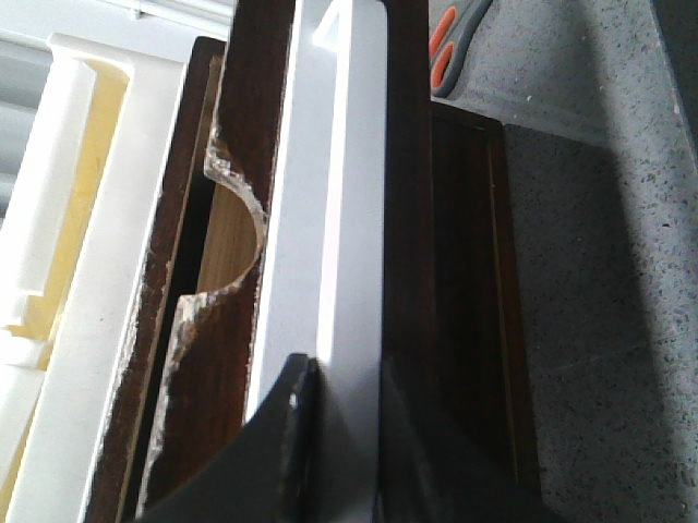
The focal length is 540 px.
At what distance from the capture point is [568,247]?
0.945 feet

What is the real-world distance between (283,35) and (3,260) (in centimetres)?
16.5

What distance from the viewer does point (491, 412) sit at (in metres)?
0.28

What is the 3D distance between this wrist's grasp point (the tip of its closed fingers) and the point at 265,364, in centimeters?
2.2

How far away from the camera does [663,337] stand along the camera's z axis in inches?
8.87

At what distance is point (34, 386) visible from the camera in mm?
226

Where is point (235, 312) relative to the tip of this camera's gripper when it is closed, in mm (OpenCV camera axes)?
(-30, -14, 25)

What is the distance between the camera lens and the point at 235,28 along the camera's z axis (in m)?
0.18

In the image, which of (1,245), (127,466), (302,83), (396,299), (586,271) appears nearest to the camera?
(396,299)

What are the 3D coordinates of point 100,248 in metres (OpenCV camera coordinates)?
(-0.117, 0.004, 0.254)

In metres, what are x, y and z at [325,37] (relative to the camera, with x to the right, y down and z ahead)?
(-0.007, -0.062, 0.166)

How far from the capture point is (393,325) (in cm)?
13.1

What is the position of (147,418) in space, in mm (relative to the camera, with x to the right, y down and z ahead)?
(-85, 75, 228)

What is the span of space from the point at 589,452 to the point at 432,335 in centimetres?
16.3

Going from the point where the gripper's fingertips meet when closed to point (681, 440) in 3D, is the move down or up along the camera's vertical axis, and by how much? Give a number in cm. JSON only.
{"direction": "down", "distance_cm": 4.5}

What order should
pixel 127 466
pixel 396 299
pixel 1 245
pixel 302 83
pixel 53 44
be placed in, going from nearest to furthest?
pixel 396 299
pixel 302 83
pixel 127 466
pixel 1 245
pixel 53 44

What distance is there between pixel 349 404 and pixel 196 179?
0.663 feet

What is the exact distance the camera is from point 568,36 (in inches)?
12.67

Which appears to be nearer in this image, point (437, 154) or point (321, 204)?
point (321, 204)

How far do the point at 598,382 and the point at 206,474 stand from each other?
23.0 cm

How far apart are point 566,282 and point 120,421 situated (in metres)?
0.22

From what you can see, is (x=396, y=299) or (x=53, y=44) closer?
(x=396, y=299)

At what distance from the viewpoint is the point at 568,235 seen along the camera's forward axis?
29.0cm

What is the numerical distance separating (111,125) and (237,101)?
0.488ft

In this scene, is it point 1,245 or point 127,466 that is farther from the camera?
point 1,245

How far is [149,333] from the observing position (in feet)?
0.79

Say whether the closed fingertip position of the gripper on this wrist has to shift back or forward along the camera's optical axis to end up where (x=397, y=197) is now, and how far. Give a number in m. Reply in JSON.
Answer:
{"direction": "forward", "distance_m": 0.029}
